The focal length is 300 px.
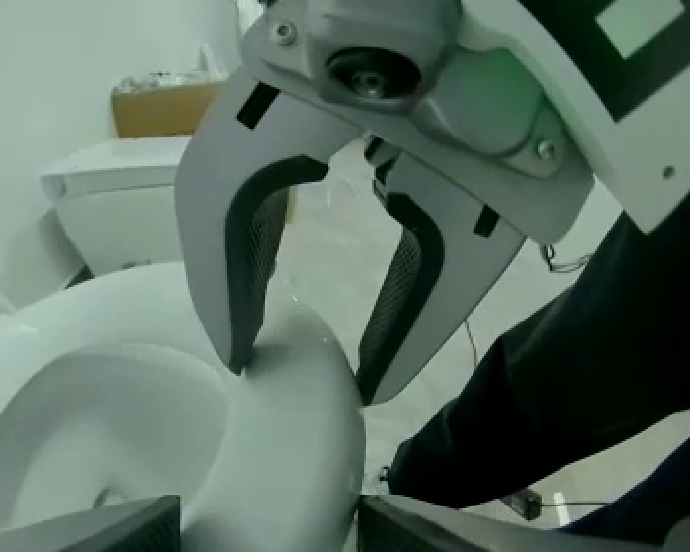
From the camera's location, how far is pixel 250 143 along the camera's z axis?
0.105m

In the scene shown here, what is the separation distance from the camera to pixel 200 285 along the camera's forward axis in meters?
0.118

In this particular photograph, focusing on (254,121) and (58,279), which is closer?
(254,121)

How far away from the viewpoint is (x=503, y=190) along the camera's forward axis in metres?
0.098

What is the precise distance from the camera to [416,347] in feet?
0.394

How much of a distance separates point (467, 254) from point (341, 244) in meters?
1.259

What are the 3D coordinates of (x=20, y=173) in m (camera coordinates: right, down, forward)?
(-0.877, -0.372, 0.556)

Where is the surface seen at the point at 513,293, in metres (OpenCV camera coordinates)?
(0.792, 0.055, 1.396)

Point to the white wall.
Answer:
(52, 64)

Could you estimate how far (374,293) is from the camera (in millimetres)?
1110

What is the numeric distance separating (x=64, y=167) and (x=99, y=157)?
0.107 meters

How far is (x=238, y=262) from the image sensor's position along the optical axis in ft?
0.387

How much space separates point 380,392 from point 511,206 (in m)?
0.088

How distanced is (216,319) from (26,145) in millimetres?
1052

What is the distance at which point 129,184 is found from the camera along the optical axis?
63.7 centimetres

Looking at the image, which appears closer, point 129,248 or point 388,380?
point 388,380

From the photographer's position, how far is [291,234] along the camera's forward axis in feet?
4.408

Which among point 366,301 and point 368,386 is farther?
point 366,301
